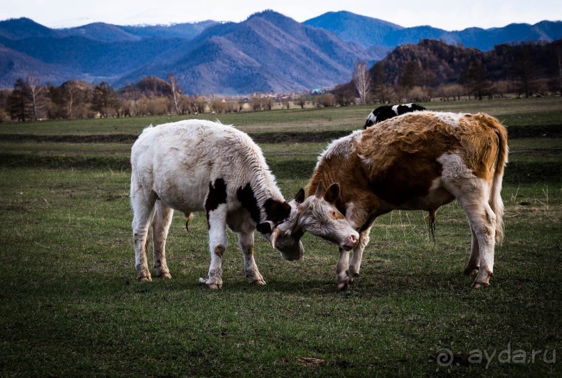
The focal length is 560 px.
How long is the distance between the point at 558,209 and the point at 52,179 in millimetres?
21732

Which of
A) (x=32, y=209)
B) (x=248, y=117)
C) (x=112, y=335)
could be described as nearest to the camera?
(x=112, y=335)

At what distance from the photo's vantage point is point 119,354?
22.0 ft

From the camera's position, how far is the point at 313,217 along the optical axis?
31.7ft

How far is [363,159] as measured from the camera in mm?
10016

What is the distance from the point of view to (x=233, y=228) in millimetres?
10656

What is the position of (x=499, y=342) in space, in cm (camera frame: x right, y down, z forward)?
(264, 186, 671)

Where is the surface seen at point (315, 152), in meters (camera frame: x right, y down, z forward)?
(1.84, -1.99, 30.00)

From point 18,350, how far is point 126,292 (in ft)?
9.37

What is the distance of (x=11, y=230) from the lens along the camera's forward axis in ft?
51.8

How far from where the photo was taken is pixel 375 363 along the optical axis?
631 cm

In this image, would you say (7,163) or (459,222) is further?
(7,163)

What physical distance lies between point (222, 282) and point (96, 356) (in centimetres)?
381

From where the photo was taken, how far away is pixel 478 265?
1010cm

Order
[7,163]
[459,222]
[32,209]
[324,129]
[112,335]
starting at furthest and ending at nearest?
[324,129] > [7,163] > [32,209] > [459,222] > [112,335]

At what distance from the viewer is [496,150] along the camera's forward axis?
32.2 feet

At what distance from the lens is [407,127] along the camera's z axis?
9820 mm

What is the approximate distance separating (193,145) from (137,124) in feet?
181

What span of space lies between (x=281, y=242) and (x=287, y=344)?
3.20m

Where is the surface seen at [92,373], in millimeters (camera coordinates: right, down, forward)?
(-2082, 2043, 6168)

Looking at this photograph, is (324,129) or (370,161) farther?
(324,129)

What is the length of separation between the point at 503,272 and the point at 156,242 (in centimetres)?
671

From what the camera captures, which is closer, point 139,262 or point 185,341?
point 185,341
